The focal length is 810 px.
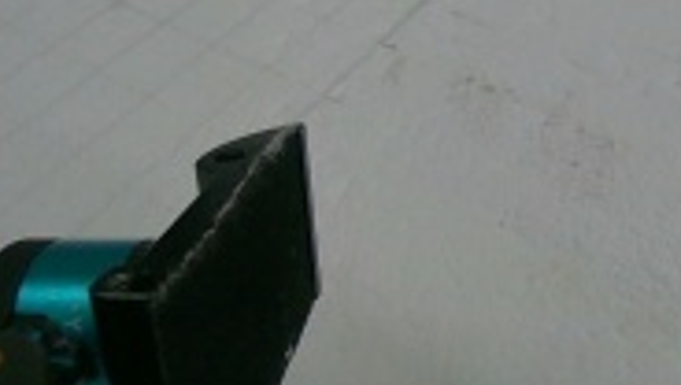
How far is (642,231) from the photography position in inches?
6.58

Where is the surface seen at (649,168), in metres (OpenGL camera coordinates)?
(0.072, 0.005, -0.178)

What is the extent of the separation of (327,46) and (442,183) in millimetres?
59

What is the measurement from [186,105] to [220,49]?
0.86 inches

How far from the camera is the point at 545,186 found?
0.18m

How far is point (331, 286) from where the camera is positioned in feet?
0.57

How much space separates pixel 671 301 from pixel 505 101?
0.221ft

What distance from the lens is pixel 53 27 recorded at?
245mm

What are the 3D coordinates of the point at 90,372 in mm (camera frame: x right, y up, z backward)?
(-22, -16, -79)

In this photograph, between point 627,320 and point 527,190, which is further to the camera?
point 527,190

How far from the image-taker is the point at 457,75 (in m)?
0.21

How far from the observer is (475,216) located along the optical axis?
17.8 centimetres

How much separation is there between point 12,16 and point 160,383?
205mm

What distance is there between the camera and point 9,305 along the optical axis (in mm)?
82

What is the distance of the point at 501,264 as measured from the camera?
0.554 ft

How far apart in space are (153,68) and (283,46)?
34 mm

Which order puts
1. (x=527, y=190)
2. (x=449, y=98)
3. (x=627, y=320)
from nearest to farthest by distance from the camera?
(x=627, y=320), (x=527, y=190), (x=449, y=98)

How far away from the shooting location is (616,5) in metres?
0.22

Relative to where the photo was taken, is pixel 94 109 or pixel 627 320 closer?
pixel 627 320

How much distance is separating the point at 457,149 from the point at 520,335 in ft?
0.17

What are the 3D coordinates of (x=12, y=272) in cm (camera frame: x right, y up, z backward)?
(-3.0, -0.7, -8.6)

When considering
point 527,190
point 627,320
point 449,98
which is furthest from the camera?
point 449,98
